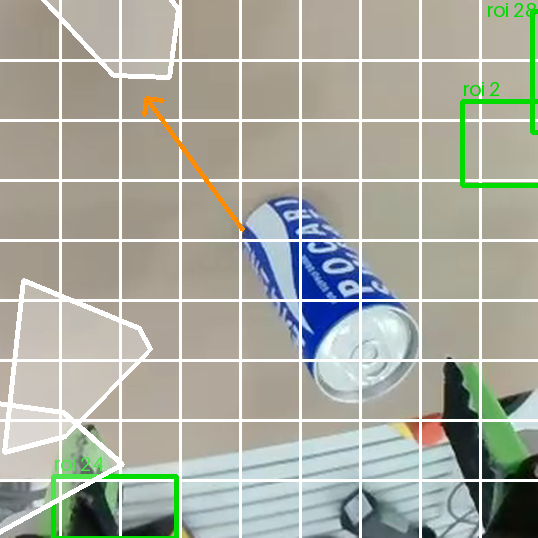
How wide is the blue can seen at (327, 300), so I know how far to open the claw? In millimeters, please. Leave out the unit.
46
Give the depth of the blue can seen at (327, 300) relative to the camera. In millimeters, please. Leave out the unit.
274
